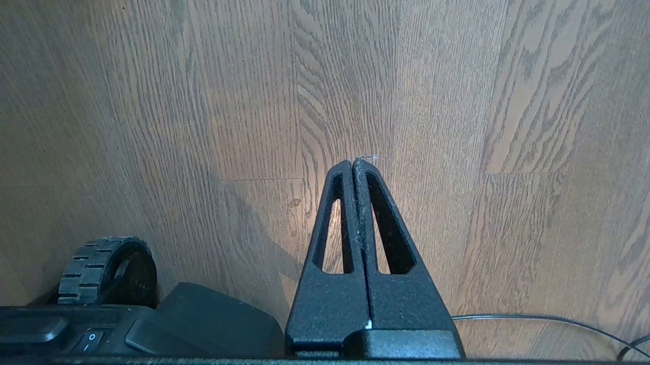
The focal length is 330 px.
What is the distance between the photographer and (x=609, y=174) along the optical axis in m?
0.461

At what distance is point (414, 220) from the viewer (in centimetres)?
49.0

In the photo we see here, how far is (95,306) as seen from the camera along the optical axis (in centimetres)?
36.6

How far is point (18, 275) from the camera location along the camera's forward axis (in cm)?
56.4

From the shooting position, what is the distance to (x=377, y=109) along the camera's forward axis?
0.427 meters

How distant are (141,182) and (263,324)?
297mm

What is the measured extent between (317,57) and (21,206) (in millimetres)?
510

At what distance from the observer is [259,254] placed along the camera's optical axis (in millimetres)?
529

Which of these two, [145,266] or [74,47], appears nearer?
[74,47]

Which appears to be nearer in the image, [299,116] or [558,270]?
[299,116]

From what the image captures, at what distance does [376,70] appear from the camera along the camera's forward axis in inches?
16.04

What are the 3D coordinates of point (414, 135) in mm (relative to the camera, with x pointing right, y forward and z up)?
(121, 439, 68)

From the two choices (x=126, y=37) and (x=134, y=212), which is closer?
(x=126, y=37)

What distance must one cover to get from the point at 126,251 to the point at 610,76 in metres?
0.690

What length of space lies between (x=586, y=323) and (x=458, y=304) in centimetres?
24.5

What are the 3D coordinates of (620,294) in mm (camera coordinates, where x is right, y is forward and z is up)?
(506, 554, -186)

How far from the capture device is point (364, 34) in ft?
1.283

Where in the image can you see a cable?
(532, 316)
